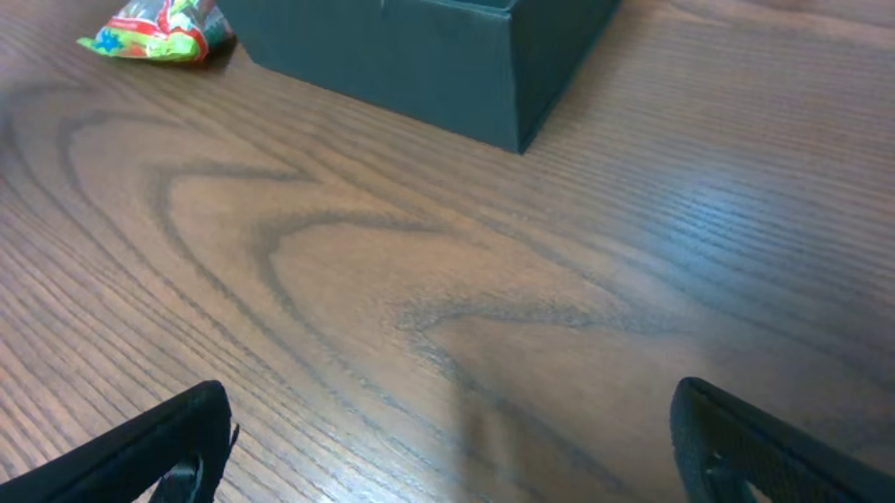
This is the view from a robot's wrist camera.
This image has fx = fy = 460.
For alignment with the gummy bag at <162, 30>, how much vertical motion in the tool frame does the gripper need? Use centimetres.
8.0 cm up.
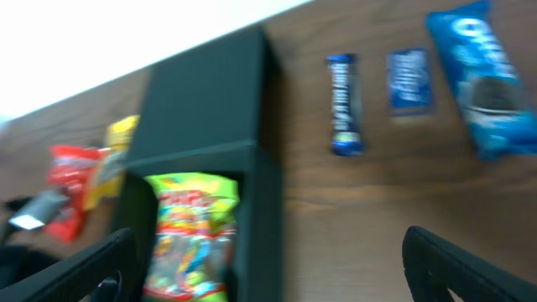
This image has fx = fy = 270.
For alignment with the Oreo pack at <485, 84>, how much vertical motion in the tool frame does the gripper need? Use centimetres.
2.3 cm up.
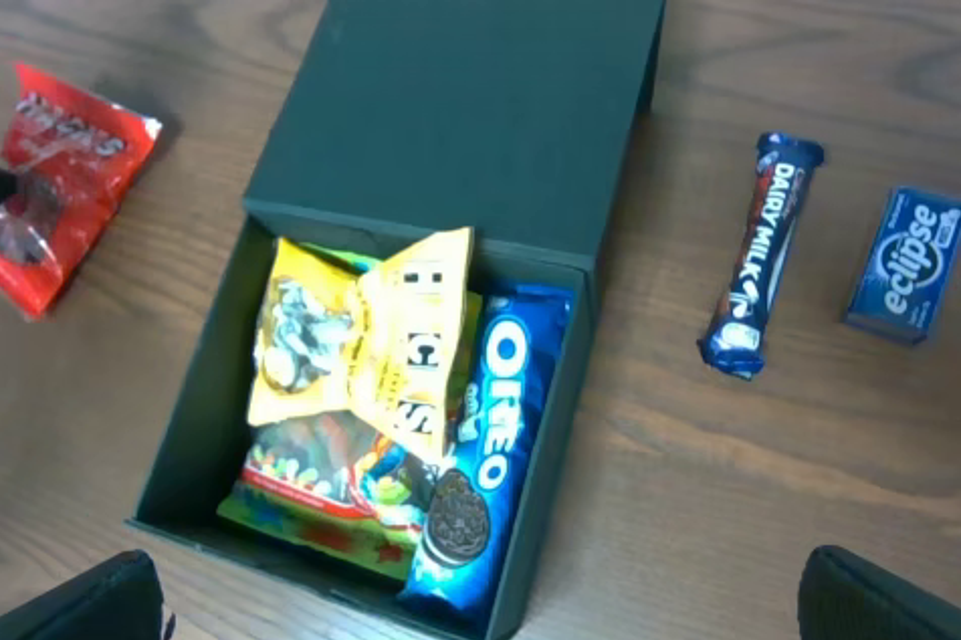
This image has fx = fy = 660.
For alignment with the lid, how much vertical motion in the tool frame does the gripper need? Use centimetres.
4.2 cm up.
